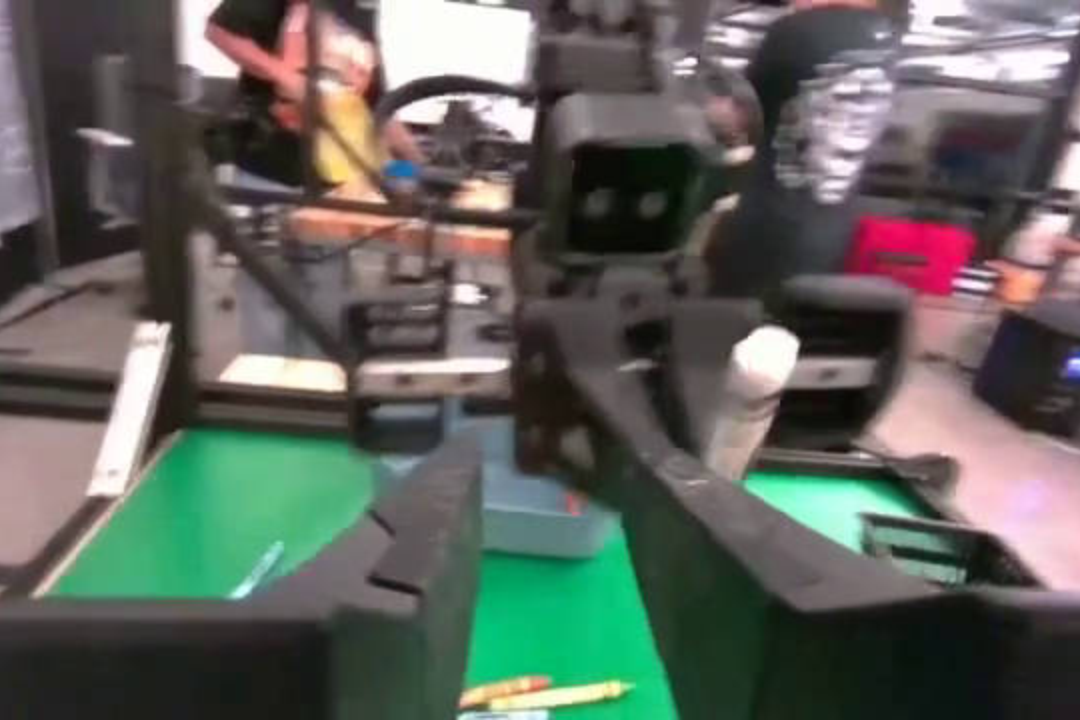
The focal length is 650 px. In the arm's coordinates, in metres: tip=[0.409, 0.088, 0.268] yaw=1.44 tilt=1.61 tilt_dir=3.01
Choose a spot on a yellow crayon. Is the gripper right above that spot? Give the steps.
Yellow crayon: at (591, 693)
Spot straight below the gripper: below the image
Offset right in the image ≈ 0.067 m
Offset up in the image ≈ 0.202 m
Image right, in the arm's axes = (cos(yaw), sin(yaw)) = (cos(1.44), sin(1.44)) = (0.130, 0.991)
Image up, in the arm's axes = (-sin(yaw), cos(yaw)) = (-0.991, 0.130)
Move = offset right × image right + offset up × image up = 0.067 × (0.130, 0.991) + 0.202 × (-0.991, 0.130) = (-0.191, 0.093) m
New position = tip + move = (0.409, 0.088) + (-0.191, 0.093) = (0.218, 0.181) m
Length of the move = √((-0.191)² + 0.093²) = 0.212 m
Lined up (within 0.02 m)? 0.212 ≥ 0.02, so no
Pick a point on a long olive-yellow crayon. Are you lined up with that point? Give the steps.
Long olive-yellow crayon: at (505, 689)
Spot straight below the gripper: below the image
Offset right in the image ≈ 0.015 m
Offset up in the image ≈ 0.198 m
Image right, in the arm's axes = (cos(yaw), sin(yaw)) = (cos(1.44), sin(1.44)) = (0.130, 0.991)
Image up, in the arm's axes = (-sin(yaw), cos(yaw)) = (-0.991, 0.130)
Move = offset right × image right + offset up × image up = 0.015 × (0.130, 0.991) + 0.198 × (-0.991, 0.130) = (-0.194, 0.041) m
New position = tip + move = (0.409, 0.088) + (-0.194, 0.041) = (0.215, 0.129) m
Length of the move = √((-0.194)² + 0.041²) = 0.198 m
Lined up (within 0.02 m)? 0.198 ≥ 0.02, so no
